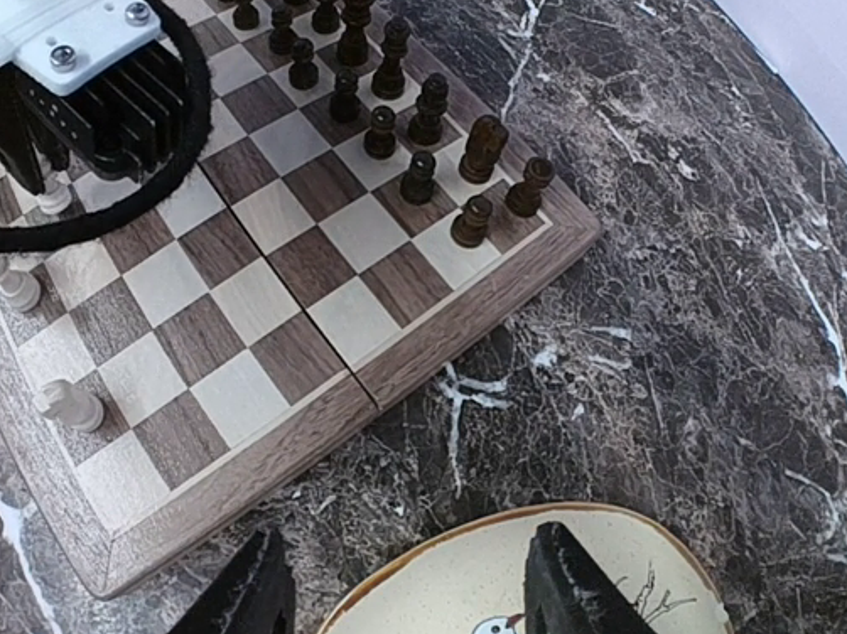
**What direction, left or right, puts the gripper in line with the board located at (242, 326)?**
left

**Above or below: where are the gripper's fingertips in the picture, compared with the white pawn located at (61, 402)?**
below

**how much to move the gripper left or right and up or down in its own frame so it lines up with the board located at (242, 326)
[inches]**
2.7 to the left, then 1.5 down

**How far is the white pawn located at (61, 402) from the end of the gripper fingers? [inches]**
6.0

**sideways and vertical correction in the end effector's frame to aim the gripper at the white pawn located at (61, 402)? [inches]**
5.0 to the left, then 1.5 down

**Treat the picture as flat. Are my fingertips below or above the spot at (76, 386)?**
below

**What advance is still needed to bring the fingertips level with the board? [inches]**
5.4

